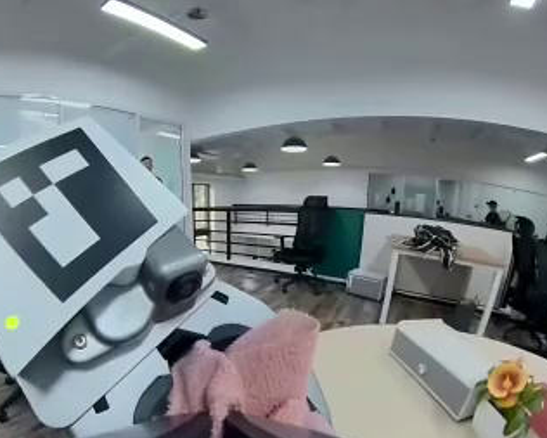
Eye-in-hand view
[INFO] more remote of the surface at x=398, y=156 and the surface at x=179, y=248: The surface at x=398, y=156.
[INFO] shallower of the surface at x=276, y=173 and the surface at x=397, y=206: The surface at x=397, y=206.
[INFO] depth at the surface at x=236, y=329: 0.13 m.
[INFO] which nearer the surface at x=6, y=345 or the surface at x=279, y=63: The surface at x=6, y=345.
